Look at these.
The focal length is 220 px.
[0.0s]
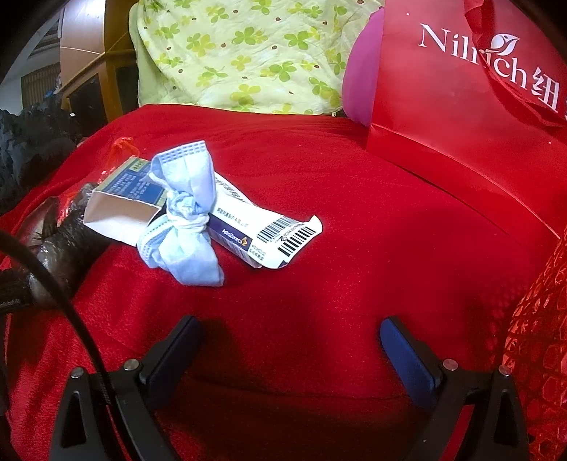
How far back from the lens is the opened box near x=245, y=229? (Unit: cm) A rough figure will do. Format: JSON {"estimate_cm": 12}
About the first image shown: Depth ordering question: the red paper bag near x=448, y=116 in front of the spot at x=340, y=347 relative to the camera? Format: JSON {"estimate": false}
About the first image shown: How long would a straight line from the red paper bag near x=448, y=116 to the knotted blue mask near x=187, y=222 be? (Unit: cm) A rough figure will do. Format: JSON {"estimate_cm": 26}
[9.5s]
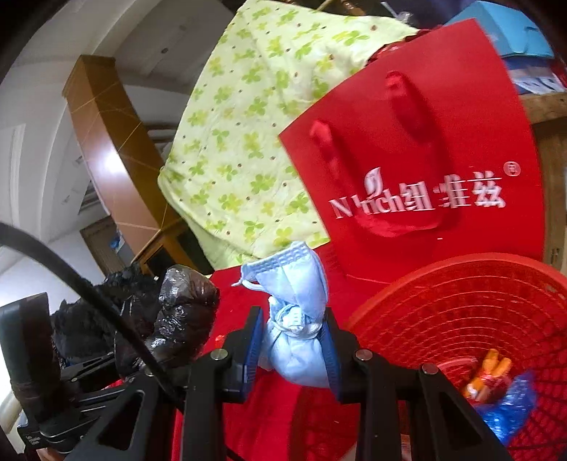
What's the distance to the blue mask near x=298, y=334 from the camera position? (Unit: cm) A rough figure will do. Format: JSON {"estimate_cm": 9}
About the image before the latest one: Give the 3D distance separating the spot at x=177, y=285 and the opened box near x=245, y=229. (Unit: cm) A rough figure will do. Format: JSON {"estimate_cm": 6}
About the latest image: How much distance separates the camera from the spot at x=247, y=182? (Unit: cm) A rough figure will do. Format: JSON {"estimate_cm": 111}
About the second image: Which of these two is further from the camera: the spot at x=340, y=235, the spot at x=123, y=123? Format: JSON {"estimate": "spot at x=123, y=123"}
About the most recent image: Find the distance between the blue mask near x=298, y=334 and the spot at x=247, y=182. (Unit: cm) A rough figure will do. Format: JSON {"estimate_cm": 107}
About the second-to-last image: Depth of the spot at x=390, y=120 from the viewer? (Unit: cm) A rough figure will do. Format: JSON {"estimate_cm": 22}
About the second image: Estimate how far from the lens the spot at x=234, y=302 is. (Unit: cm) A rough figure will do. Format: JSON {"estimate_cm": 77}
